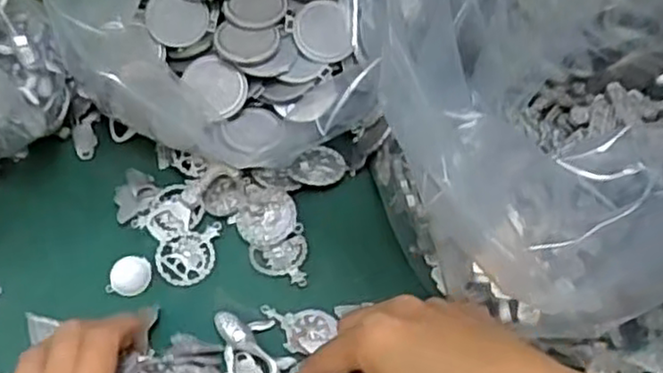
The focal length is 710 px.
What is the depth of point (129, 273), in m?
0.415
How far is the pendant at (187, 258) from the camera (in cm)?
42.7
